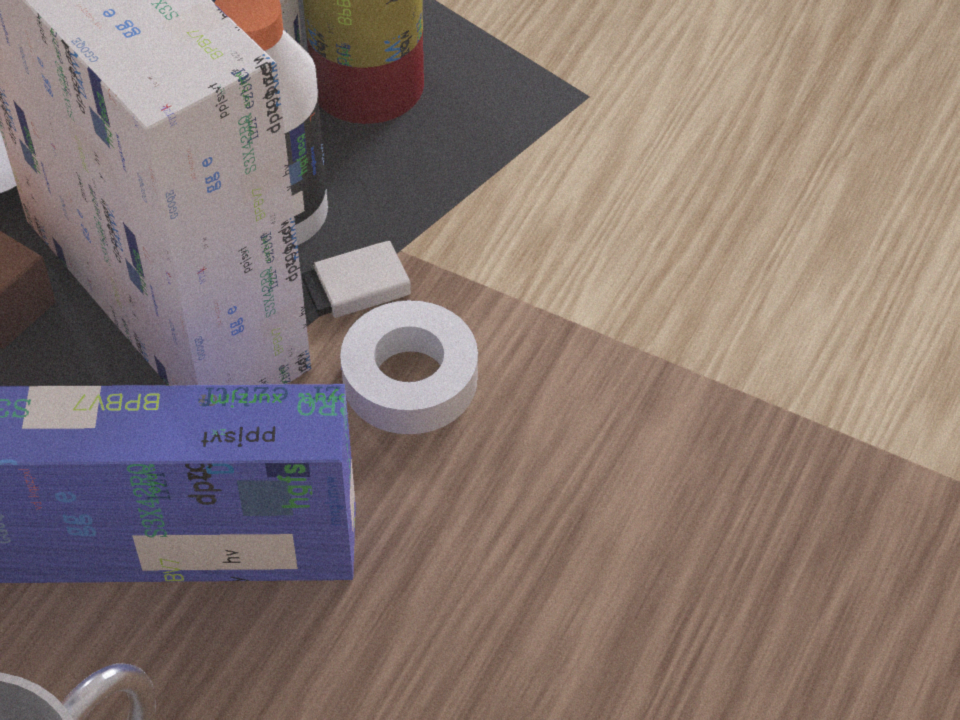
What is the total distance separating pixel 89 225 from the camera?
0.765 metres

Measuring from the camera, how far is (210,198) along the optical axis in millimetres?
678

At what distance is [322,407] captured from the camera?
681 millimetres

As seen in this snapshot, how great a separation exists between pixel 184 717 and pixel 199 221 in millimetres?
200

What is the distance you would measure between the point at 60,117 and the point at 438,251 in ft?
3.520

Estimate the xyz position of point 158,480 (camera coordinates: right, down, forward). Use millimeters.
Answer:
(-125, 47, 674)

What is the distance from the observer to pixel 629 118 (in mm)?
1895

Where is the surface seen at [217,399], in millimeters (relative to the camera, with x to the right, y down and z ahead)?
(-103, 16, 683)

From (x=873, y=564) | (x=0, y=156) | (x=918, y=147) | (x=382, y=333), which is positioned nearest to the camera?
(x=873, y=564)

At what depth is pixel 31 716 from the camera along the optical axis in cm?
61.6

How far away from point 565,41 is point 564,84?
107.0cm

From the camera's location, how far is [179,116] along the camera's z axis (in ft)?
2.087

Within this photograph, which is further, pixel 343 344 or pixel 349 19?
pixel 349 19

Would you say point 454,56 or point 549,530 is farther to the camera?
point 454,56

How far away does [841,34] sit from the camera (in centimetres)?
198.0

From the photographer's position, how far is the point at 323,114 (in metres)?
0.907

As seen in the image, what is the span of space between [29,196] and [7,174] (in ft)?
0.118
